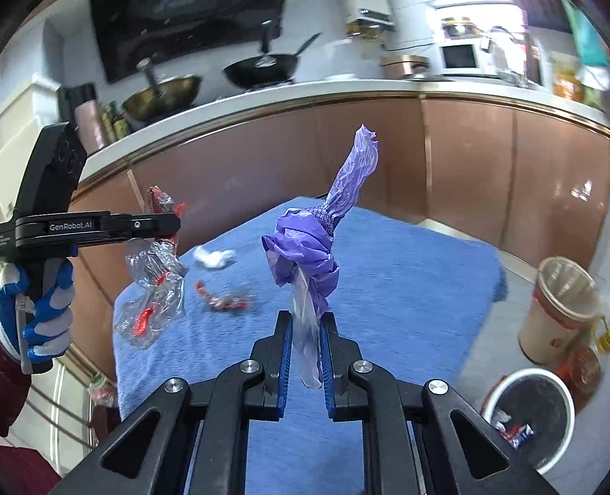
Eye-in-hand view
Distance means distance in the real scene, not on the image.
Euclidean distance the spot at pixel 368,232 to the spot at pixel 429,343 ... 0.27 m
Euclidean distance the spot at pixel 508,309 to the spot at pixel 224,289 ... 1.00 m
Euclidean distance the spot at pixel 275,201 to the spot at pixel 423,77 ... 0.89 m
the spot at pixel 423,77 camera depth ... 0.82 m
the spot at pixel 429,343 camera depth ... 0.25 m
